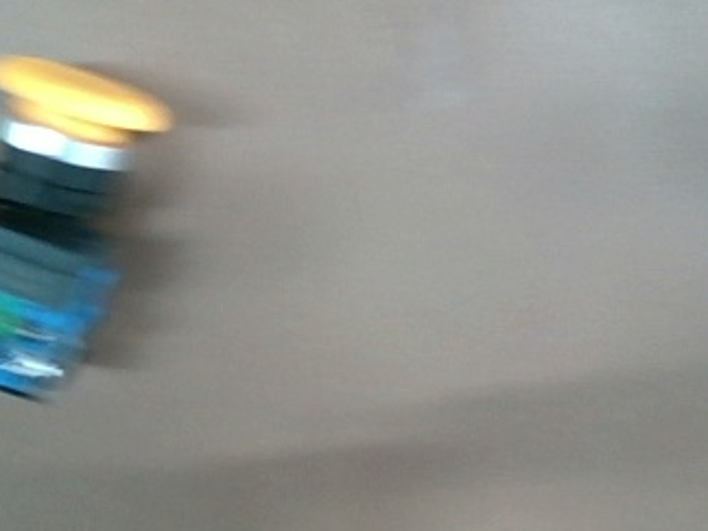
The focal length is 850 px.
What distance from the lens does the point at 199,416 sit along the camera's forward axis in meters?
0.240

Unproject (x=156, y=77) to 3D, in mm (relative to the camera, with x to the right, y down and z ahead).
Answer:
(-52, -49, 223)

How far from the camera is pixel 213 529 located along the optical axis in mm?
246

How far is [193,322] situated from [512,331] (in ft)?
0.292

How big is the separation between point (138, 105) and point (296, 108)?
0.135 ft

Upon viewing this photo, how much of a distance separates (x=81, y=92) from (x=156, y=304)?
6.2 cm

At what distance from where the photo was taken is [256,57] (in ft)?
0.730

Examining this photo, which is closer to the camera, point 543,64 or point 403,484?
point 543,64

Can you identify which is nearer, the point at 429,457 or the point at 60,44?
the point at 60,44

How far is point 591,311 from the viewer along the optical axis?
0.237 metres

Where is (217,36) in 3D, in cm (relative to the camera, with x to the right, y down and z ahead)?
(-3.5, -6.0, 22.1)

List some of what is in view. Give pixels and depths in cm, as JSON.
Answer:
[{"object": "button", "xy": [27, 254], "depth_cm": 20.2}]

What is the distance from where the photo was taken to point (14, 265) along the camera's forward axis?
20.2 centimetres

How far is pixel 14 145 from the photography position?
20.0 cm

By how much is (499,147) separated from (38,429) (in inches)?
5.92

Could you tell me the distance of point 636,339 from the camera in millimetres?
239

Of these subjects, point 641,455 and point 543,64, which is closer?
point 543,64

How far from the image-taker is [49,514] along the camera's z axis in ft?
0.800
